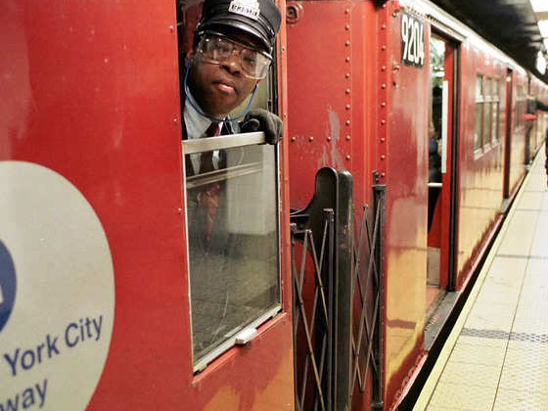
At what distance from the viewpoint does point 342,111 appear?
2.97 metres

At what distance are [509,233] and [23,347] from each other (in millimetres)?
8618

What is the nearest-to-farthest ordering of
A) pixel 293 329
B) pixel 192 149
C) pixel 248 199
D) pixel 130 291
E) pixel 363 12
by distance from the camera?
pixel 130 291 < pixel 192 149 < pixel 248 199 < pixel 293 329 < pixel 363 12

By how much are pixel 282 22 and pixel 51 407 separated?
143cm

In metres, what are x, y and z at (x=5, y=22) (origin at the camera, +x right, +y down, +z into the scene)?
(-0.42, -0.29, 1.01)

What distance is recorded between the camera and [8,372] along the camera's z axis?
1.03 metres

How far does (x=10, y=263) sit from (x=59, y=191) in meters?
0.16

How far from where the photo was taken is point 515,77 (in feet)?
34.2

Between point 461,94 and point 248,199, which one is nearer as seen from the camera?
point 248,199

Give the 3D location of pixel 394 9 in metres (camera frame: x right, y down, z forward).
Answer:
(0.57, -0.92, 3.01)

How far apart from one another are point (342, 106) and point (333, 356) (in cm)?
114

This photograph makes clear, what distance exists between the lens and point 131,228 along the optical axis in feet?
4.34

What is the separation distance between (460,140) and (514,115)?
5851 millimetres

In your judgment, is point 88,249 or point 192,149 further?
point 192,149

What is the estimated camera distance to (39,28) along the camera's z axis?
108 cm

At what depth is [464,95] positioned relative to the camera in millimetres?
5347

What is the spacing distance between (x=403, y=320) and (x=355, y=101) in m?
1.34

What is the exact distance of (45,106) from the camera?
42.8 inches

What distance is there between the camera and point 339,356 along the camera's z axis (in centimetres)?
279

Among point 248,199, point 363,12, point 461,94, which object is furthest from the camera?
point 461,94

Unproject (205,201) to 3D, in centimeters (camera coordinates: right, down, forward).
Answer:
(-19, -1, 175)

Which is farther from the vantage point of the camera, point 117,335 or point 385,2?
point 385,2

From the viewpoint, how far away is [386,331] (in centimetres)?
325
